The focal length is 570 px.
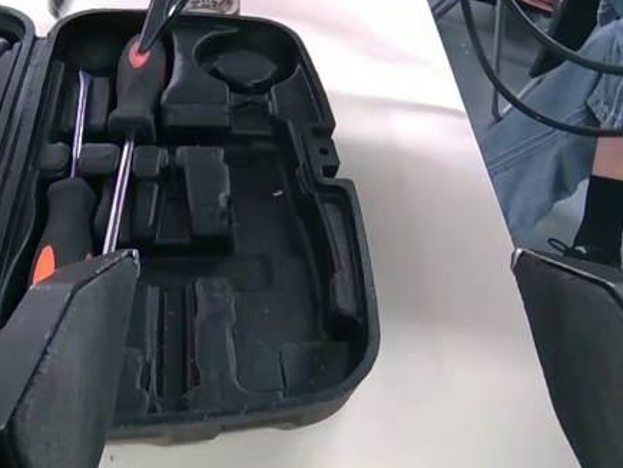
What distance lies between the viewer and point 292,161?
0.885 ft

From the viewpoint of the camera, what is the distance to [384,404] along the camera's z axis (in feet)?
0.683

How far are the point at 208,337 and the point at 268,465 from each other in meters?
0.048

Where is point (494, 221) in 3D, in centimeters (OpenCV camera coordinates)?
(9.1, -0.6, 28.6)

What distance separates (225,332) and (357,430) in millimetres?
58

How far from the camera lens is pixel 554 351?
91mm

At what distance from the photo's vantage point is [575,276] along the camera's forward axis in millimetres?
86

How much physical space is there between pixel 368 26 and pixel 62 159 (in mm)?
238

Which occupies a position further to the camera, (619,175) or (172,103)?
(619,175)

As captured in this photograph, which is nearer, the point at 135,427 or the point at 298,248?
the point at 135,427

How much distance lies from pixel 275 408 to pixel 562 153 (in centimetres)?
101.8

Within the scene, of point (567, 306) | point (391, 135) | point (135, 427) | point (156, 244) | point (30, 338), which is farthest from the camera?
point (391, 135)

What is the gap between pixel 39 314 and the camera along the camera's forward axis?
0.230ft

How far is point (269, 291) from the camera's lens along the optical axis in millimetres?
232

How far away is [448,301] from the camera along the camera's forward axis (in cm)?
24.6

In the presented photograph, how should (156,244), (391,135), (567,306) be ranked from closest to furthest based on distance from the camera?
(567,306) → (156,244) → (391,135)

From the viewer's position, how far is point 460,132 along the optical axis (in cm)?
33.2

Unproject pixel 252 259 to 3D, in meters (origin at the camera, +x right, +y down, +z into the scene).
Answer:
(-0.025, 0.011, 0.240)

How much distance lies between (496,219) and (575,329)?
0.210 m

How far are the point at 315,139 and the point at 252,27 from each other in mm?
95

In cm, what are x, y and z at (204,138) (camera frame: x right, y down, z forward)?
(-5.3, -4.7, 27.6)

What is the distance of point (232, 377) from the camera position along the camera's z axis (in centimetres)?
18.9

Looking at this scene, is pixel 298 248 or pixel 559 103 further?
pixel 559 103
